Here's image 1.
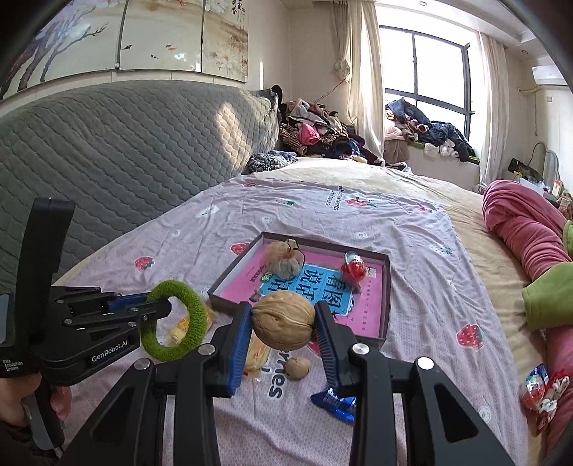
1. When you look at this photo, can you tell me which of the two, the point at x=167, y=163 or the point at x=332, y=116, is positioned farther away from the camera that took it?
the point at x=332, y=116
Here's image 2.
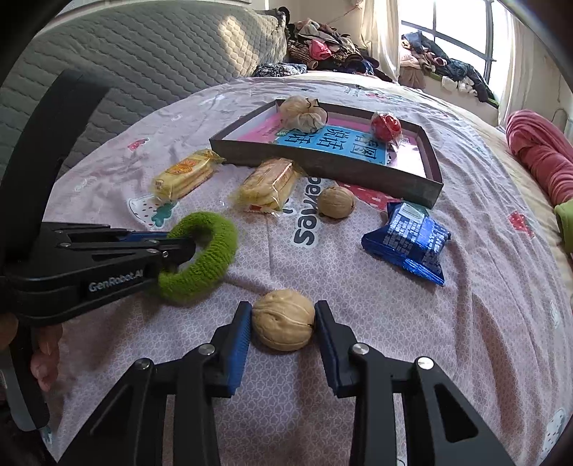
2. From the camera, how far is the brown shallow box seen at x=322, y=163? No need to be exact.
23 centimeters
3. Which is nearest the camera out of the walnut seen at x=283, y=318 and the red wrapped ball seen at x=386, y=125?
the walnut
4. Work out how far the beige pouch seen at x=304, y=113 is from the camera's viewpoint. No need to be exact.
31 centimeters
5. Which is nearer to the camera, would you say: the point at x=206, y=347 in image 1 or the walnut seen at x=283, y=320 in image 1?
the point at x=206, y=347 in image 1
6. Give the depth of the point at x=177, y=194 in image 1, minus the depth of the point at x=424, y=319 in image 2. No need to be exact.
72 centimeters
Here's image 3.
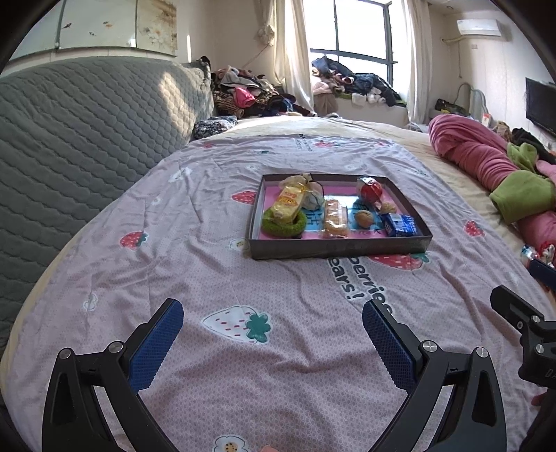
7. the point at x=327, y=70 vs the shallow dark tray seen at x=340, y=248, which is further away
the point at x=327, y=70
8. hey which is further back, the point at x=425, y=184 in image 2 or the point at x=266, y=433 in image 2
the point at x=425, y=184 in image 2
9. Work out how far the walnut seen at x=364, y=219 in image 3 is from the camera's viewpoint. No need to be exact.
34 centimeters
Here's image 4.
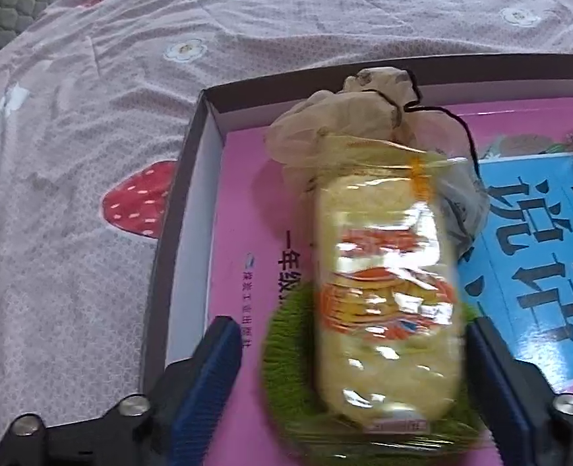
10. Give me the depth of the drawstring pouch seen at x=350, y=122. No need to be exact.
15 centimeters
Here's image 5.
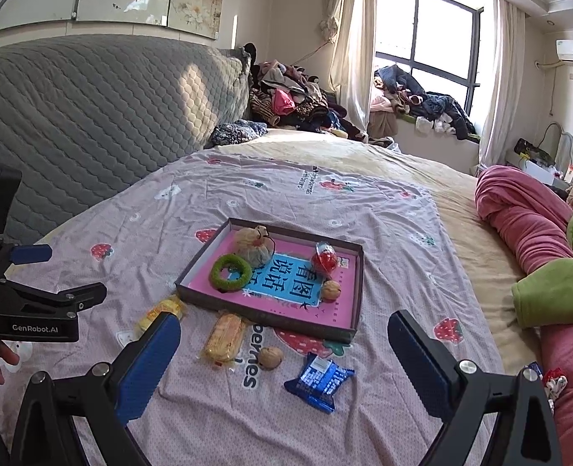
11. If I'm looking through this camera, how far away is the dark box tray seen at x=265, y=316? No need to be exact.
37 centimeters
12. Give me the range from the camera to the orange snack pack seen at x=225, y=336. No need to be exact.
33 centimeters
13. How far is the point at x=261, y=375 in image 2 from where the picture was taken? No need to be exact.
10 centimeters
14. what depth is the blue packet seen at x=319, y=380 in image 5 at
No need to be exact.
28 centimeters
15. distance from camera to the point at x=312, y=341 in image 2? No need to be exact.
11 centimeters
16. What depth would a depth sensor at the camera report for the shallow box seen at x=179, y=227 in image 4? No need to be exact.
17 centimeters
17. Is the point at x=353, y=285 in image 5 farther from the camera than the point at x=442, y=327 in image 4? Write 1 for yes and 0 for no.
1
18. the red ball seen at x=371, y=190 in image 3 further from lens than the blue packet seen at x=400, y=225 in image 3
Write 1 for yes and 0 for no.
1
